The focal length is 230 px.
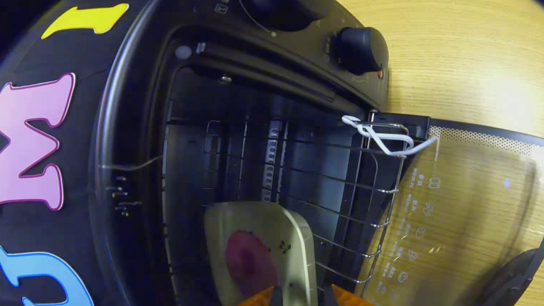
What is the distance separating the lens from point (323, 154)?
0.694 feet

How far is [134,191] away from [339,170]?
0.549ft

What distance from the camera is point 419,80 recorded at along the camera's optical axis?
0.579 feet

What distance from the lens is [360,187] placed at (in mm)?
179

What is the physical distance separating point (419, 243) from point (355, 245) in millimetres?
59

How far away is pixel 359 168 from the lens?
0.183 metres

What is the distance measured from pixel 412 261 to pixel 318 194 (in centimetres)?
11.5

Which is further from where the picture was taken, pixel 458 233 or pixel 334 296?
pixel 458 233

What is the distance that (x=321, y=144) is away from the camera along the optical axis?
20.9cm

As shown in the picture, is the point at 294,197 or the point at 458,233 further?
the point at 294,197

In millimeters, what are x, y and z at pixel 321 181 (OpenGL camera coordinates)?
(46, -29, -212)

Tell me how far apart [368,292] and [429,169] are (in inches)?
6.05

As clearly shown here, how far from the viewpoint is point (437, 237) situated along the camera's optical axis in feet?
0.481

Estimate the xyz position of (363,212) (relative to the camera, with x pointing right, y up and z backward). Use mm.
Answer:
(77, -55, -178)

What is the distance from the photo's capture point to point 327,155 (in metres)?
0.208

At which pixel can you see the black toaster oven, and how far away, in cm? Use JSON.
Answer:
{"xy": [234, 75], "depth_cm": 9.3}

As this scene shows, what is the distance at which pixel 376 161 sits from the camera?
0.171 meters

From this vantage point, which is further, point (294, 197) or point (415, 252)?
point (294, 197)
